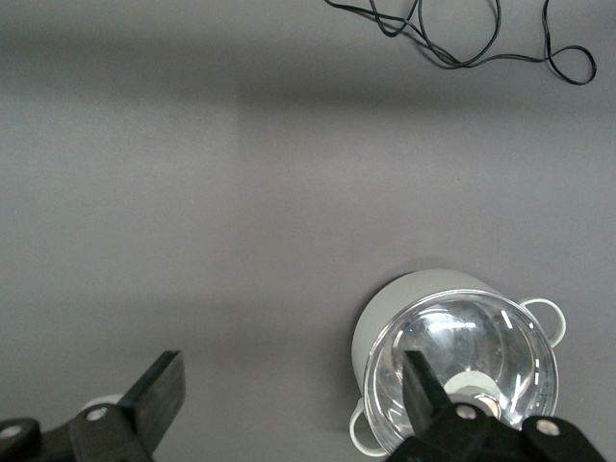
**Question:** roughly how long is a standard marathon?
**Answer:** About 42.2 km

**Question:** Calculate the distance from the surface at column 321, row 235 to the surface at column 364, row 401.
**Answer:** Estimated: 9.5 in.

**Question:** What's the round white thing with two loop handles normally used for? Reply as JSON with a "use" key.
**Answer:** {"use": "cooking food"}

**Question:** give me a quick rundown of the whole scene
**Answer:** A pale two-handled pot with a clear lid sits on a plain gray surface at the lower right. Black gripper parts come in along the bottom edge, and a tangled black cord lies at the top. The rest of the surface is mostly empty.

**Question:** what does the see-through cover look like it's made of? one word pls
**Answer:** Glass

